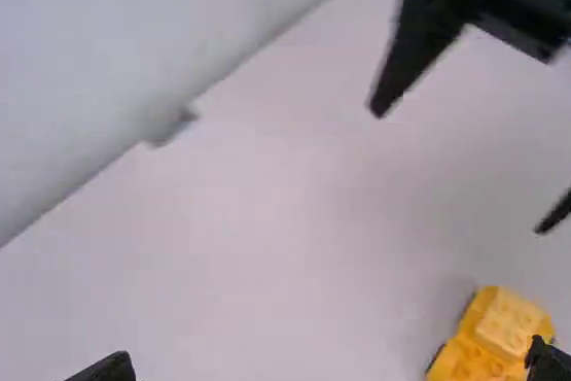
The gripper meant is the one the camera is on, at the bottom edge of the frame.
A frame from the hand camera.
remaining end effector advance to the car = 13cm.
